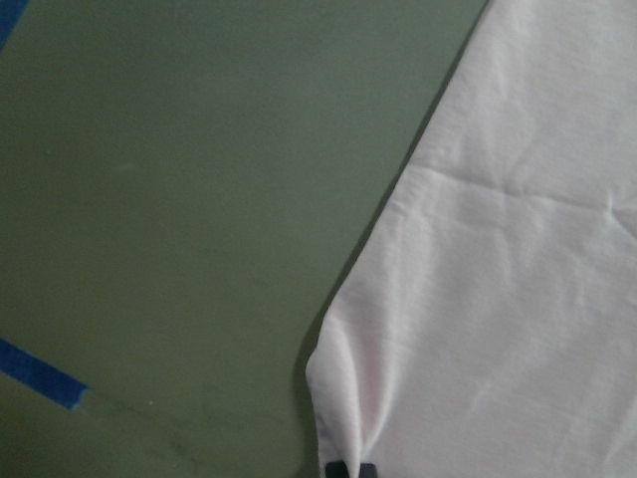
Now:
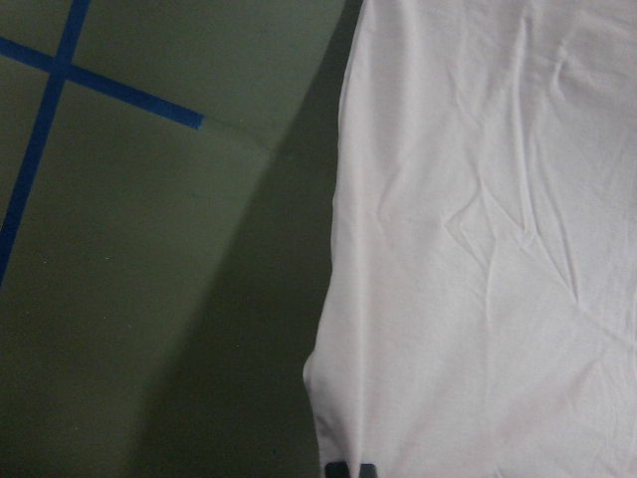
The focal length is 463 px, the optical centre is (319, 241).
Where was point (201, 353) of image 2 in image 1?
out of view
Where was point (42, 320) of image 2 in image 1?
out of view
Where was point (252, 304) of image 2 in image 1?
out of view
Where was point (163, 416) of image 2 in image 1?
out of view
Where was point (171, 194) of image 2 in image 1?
[16, 464]
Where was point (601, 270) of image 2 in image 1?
out of view
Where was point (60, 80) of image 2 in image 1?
out of view
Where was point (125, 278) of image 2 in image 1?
out of view
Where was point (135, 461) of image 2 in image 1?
out of view
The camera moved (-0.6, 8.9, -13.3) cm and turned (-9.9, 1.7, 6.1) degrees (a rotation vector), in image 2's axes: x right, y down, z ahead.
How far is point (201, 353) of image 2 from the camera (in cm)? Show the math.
In image 1: out of view, so can't triangulate
Estimated depth ≈ 31.0 cm
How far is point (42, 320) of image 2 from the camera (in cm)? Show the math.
In image 1: out of view, so can't triangulate
Estimated depth ≈ 30.4 cm
